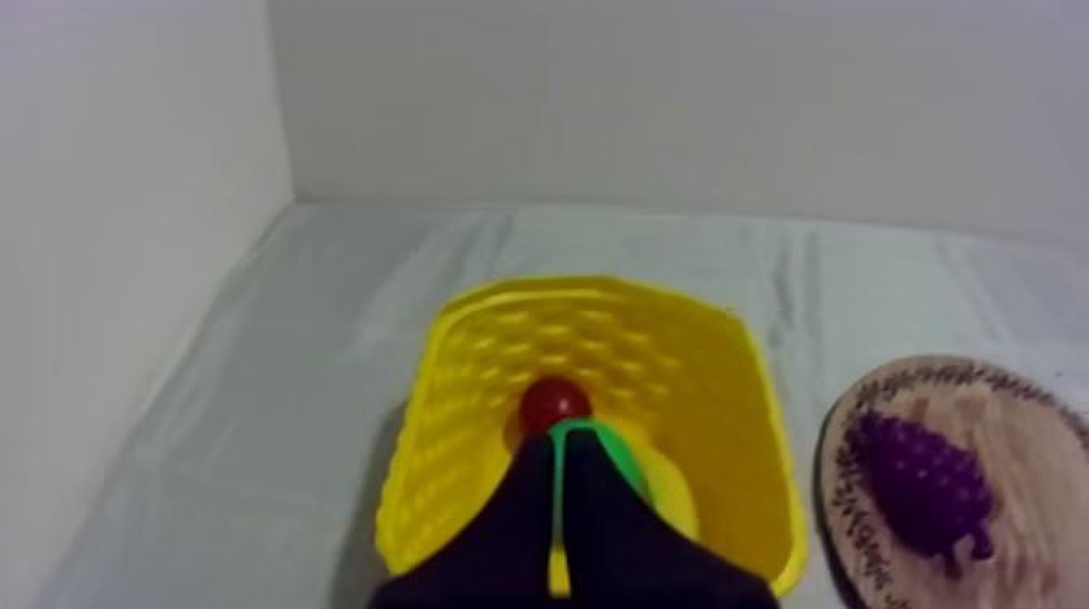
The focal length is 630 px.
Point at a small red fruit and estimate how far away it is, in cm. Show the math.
Position in the image: (551, 399)
Edges: (519, 413), (581, 390)
Size in pixels = √((581 − 519)² + (413 − 390)²) = 66 px
Physical size ≈ 4.4 cm
Distance = focal length × physical size ÷ size in pixels = 630 × 4.4 ÷ 66 = 42.0 cm
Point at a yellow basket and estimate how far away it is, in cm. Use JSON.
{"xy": [461, 374], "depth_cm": 39.3}
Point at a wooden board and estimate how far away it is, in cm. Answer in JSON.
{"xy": [1044, 502], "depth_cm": 36.3}
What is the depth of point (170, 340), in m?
0.51
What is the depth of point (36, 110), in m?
0.31
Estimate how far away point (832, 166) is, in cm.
68.3
